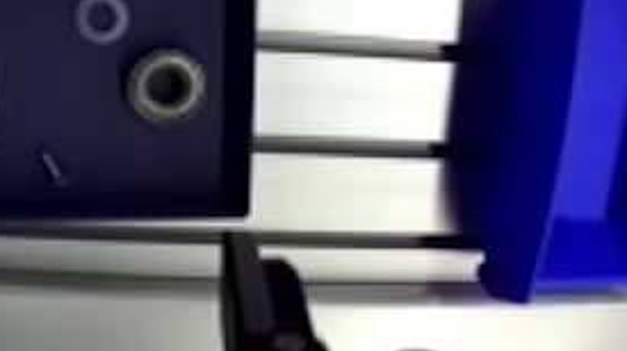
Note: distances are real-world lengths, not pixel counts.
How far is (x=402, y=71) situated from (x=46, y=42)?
0.17m

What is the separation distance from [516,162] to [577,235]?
79 millimetres

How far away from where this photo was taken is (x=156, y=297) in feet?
1.40

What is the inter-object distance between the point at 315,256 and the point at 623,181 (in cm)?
17.2

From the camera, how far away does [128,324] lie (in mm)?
431

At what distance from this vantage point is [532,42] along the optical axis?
38.3 cm

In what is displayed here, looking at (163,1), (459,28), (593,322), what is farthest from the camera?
(593,322)

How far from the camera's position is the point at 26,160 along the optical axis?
38.8cm

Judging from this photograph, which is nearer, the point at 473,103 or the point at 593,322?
the point at 473,103

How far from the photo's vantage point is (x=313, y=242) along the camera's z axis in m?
0.44

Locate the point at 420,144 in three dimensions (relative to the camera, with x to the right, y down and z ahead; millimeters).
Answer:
(54, -15, 435)

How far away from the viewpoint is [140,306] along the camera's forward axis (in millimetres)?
428

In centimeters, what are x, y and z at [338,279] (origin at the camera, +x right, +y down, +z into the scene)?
(1.3, 5.3, 45.1)

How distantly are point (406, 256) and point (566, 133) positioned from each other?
0.13 m

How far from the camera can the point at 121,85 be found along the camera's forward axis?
1.256ft

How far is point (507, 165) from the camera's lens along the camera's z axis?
41.3 cm

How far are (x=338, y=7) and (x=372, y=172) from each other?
8.4 centimetres

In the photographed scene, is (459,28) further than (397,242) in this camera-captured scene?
No

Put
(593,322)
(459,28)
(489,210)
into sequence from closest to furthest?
(459,28), (489,210), (593,322)

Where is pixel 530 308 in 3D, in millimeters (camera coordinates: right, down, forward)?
(120, 73, 468)

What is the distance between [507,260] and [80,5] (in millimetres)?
228

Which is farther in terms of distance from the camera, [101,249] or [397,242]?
[397,242]

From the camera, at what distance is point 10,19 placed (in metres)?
0.36
